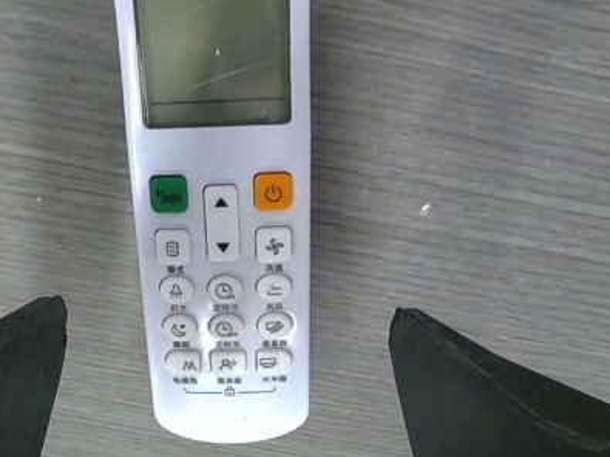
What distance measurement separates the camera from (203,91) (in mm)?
144

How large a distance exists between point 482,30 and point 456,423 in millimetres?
108

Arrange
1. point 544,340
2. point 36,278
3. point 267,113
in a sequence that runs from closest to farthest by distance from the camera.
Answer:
point 267,113 < point 36,278 < point 544,340

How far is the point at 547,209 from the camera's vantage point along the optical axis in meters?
0.19

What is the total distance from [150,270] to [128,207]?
2.5cm

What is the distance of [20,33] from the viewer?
0.15 metres

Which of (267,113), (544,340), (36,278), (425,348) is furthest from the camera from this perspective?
(544,340)

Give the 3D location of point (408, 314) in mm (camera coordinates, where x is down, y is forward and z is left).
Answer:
(19, 139, -23)

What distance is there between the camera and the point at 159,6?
0.450 ft

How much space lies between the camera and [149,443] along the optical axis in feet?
0.65

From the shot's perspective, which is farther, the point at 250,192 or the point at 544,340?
the point at 544,340

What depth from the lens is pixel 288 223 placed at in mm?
156

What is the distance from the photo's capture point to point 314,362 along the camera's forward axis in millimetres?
195

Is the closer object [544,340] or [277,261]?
[277,261]

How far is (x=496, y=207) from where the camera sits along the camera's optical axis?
184 millimetres

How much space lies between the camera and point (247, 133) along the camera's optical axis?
14.7 cm

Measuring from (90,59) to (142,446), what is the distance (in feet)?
0.41

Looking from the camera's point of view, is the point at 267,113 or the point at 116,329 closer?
the point at 267,113

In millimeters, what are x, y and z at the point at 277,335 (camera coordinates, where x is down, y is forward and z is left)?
(29, 164, 8)

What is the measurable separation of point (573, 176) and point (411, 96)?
0.05 meters

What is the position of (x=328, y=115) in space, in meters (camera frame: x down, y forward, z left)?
(-0.031, 0.170, -0.006)

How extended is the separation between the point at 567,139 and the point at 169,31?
115 mm

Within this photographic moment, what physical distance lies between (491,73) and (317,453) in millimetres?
132
